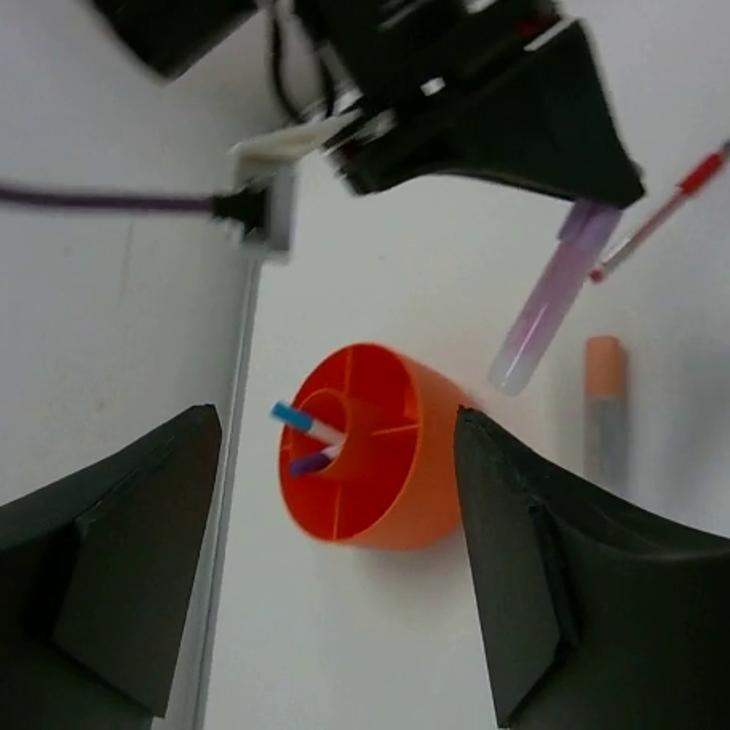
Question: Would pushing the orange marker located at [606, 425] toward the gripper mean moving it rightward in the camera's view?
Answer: no

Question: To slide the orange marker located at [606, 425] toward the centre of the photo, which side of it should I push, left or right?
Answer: right

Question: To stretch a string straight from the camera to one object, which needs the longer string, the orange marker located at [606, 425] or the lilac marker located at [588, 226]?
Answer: the orange marker

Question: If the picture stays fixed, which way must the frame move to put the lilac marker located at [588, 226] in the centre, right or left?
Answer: right

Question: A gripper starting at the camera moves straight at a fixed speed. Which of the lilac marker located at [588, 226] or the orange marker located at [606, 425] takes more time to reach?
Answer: the orange marker

